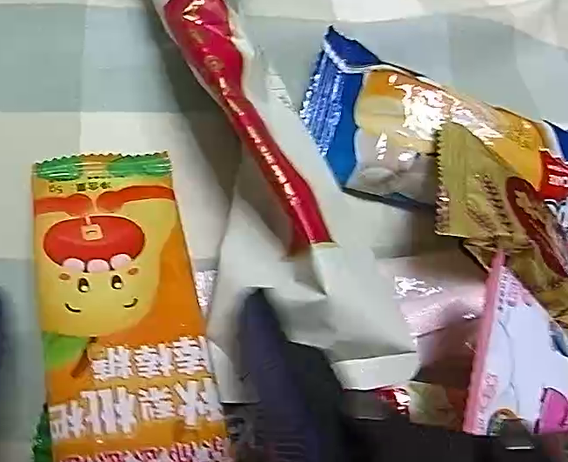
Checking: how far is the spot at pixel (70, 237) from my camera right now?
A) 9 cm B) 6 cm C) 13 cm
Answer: C
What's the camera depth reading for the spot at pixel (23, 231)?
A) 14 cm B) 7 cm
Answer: A
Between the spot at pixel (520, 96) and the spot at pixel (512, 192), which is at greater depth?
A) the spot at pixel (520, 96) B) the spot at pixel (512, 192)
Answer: A
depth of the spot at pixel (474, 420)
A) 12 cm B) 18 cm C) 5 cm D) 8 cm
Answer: A
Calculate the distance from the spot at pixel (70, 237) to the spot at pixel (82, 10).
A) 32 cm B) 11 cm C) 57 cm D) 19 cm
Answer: B
